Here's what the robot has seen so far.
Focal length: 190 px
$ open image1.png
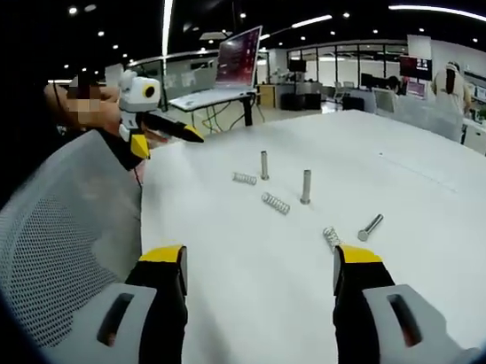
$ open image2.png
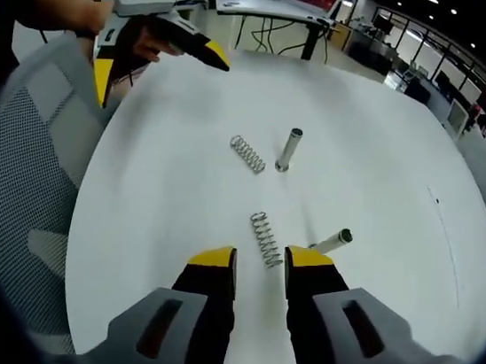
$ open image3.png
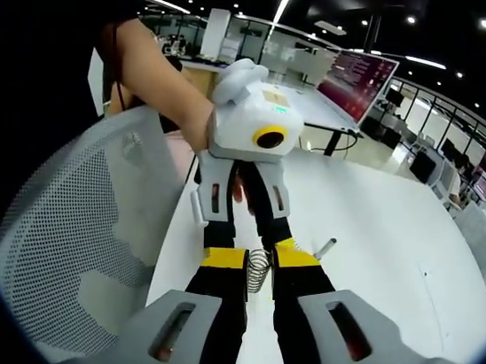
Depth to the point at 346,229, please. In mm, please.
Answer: 362
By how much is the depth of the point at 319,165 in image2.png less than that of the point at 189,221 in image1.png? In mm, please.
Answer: 60
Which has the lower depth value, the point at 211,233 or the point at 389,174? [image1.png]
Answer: point at 211,233
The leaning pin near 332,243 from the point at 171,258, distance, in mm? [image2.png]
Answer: 133
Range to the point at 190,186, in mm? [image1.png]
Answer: 388
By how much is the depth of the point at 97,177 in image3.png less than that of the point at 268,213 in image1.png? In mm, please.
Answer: 109
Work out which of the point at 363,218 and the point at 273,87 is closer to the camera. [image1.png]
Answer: point at 363,218
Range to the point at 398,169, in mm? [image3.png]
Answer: 3055
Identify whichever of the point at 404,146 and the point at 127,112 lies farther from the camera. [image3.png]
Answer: point at 404,146
